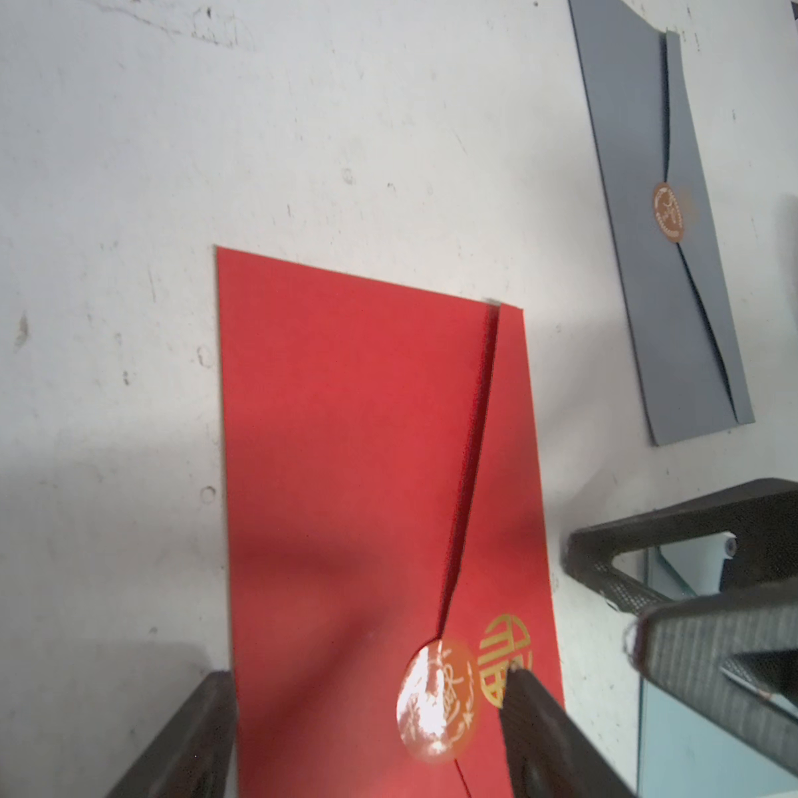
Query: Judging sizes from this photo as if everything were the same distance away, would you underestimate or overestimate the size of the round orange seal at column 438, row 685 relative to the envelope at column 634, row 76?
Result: overestimate
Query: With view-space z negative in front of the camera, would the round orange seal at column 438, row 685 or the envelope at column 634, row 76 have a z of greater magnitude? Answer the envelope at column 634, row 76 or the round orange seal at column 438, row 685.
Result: the envelope
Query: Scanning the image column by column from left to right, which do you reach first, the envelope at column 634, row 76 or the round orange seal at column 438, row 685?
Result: the round orange seal
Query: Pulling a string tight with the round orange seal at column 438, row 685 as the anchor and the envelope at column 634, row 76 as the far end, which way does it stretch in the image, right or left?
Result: right
